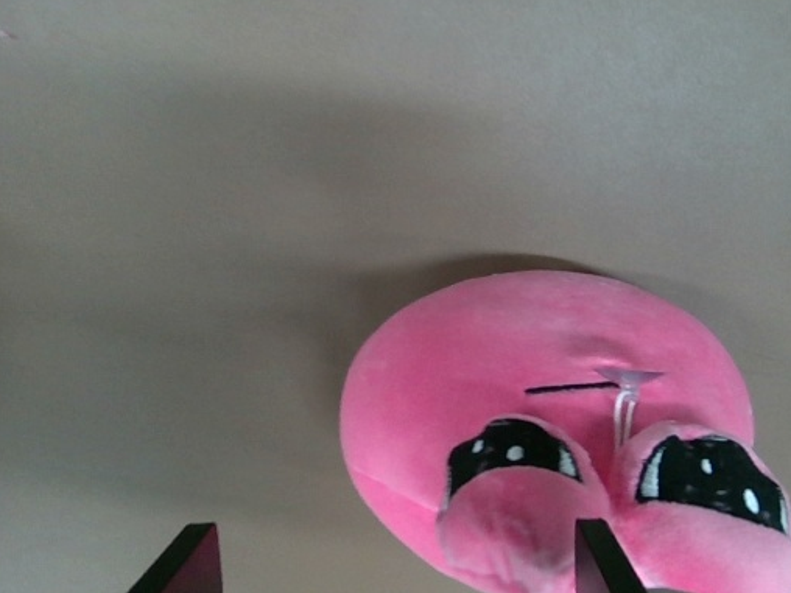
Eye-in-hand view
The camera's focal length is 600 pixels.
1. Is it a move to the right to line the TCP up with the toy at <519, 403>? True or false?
True.
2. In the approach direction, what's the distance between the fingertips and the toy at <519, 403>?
Approximately 0.055 meters.
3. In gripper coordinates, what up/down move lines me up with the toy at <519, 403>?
0.021 meters up.
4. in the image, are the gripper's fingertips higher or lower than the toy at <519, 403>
Lower.
